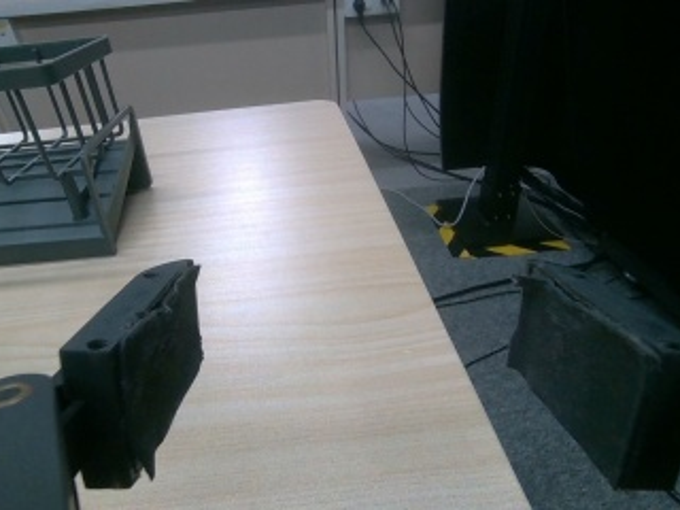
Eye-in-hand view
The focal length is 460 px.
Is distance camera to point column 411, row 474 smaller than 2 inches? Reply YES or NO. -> NO.
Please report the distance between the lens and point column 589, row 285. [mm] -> About 86 millimetres.
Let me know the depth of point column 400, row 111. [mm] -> About 1696 millimetres.
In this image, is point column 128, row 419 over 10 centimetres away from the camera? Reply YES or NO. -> NO.
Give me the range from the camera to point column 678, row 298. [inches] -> About 43.0 inches.
